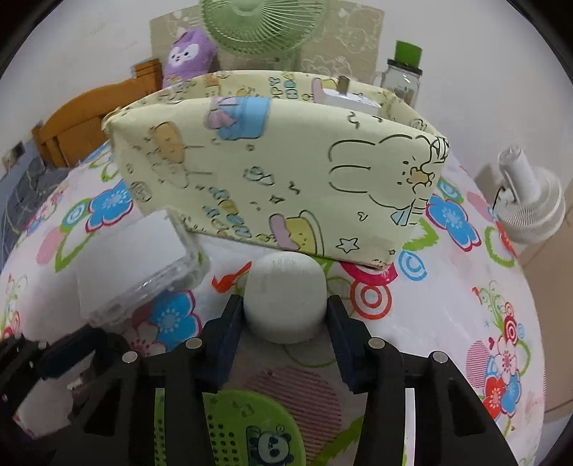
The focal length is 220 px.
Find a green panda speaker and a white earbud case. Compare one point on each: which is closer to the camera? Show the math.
Green panda speaker: pixel (250, 430), depth ≈ 7.6 cm
White earbud case: pixel (284, 301), depth ≈ 10.7 cm
Comparison: 7.6 < 10.7
Closer to the camera: green panda speaker
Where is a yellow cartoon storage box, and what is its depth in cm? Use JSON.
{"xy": [279, 179], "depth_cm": 10.0}
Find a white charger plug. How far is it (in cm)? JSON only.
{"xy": [349, 98], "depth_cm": 13.3}
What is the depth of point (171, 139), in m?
0.089
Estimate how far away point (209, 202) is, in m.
0.122
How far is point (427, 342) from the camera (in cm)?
11.1
